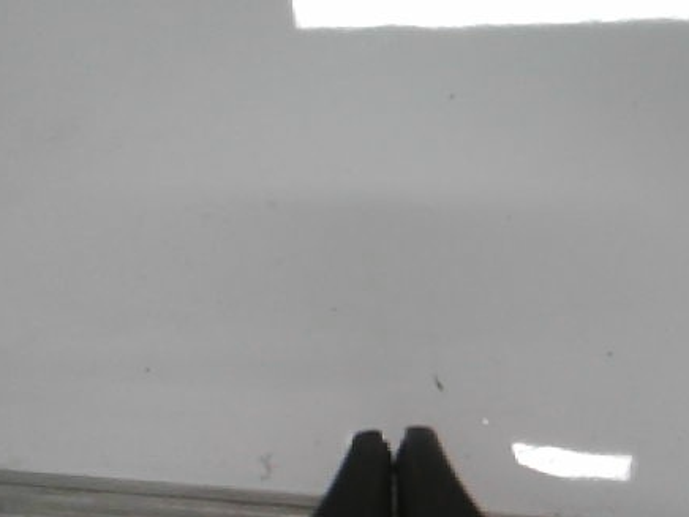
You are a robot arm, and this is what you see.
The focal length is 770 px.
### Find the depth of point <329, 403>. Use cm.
19.6

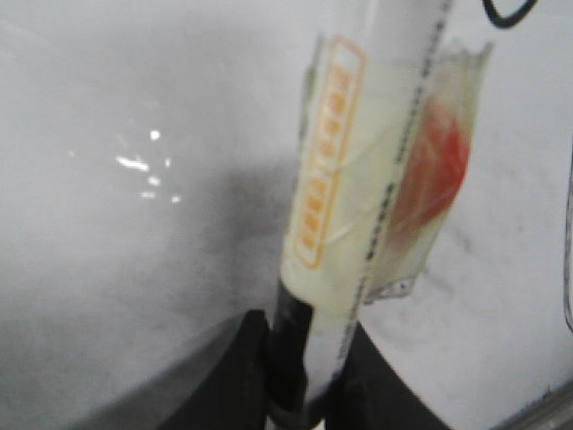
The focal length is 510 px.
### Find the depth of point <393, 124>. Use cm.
6.0

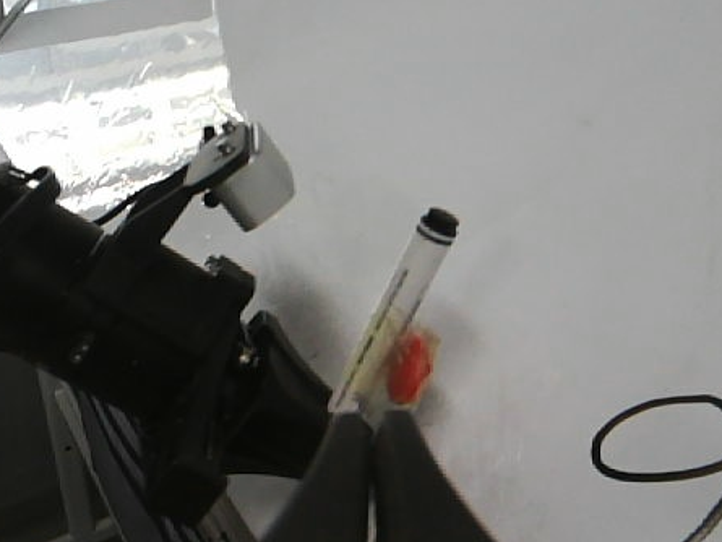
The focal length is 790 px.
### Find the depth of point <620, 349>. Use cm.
30.5

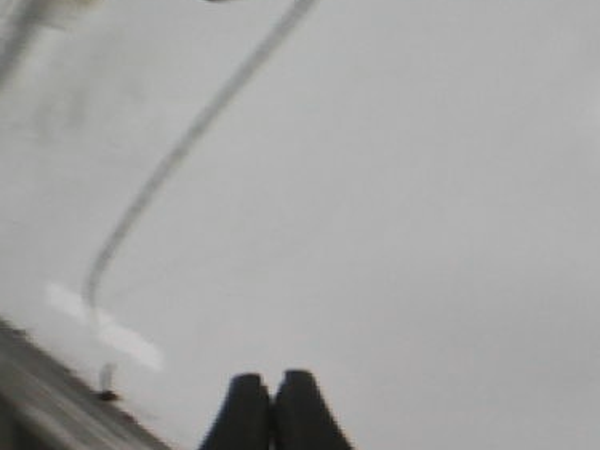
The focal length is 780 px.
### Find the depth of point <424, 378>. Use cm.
21.7

